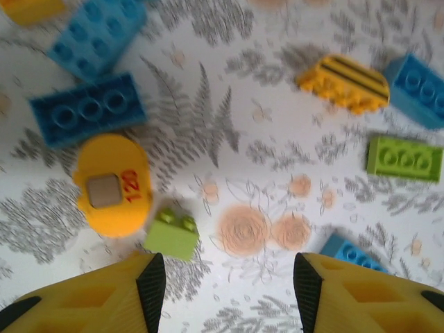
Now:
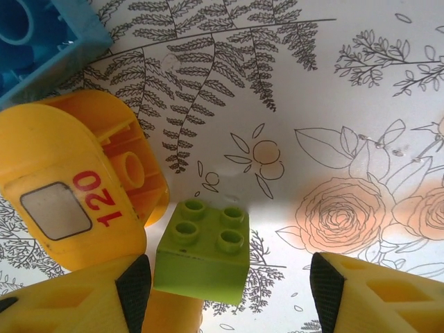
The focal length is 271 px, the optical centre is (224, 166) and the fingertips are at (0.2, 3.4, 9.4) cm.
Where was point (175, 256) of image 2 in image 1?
[162, 225]
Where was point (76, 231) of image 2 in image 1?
[111, 203]
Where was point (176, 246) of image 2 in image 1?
[162, 220]
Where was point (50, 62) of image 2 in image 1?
[125, 122]
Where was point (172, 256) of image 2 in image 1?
[160, 223]
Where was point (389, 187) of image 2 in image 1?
[268, 215]
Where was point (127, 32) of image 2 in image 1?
[155, 118]
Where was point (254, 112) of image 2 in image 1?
[207, 166]
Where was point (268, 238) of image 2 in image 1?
[204, 241]
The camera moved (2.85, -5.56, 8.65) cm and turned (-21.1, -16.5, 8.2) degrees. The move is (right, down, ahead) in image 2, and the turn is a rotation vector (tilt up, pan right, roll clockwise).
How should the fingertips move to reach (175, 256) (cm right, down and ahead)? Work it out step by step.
Match in image 1: (162, 225)
Lens distortion: small
With the camera's turn undone = (162, 225) rotated by (21.1, 16.5, -8.2) degrees = (244, 126)
Shift in y = 126 - 256 = -130 px
Pixels from centre = 126 - 166 = -40 px
Depth = (focal length * move down - pixels from centre * move ahead) / shift = (271 * (-5.56) - (-40) * 8.65) / (-130) = (-1506.76 - (-346)) / (-130) = -1160.76 / (-130) = 8.9 cm
Right of the camera = (x - centre x) * depth / focal length = (175 - 224) * 8.9 / 271 = -1.6 cm
Down from the camera = (y - centre y) * depth / focal length = (256 - 166) * 8.9 / 271 = 3.0 cm
Offset = (right, down, depth) - fingertips = (-1.6, 3.0, 8.9) - (0.2, 3.4, 9.4) = (-1.8, -0.4, -0.5) cm
Would closing now pinch that exact spot? yes
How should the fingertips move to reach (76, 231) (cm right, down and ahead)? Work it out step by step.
Match in image 1: (111, 203)
Lens distortion: small
With the camera's turn undone = (111, 203) rotated by (21.1, 16.5, -8.2) degrees = (194, 112)
Shift in y = 112 - 231 = -119 px
Pixels from centre = 112 - 166 = -54 px
Depth = (focal length * move down - pixels from centre * move ahead) / shift = (271 * (-5.56) - (-54) * 8.65) / (-119) = (-1506.76 - (-467.1)) / (-119) = -1039.66 / (-119) = 8.7 cm
Right of the camera = (x - centre x) * depth / focal length = (76 - 224) * 8.7 / 271 = -4.8 cm
Down from the camera = (y - centre y) * depth / focal length = (231 - 166) * 8.7 / 271 = 2.1 cm
Offset = (right, down, depth) - fingertips = (-4.8, 2.1, 8.7) - (0.2, 3.4, 9.4) = (-5.0, -1.3, -0.7) cm
Would closing now pinch that exact spot? maybe
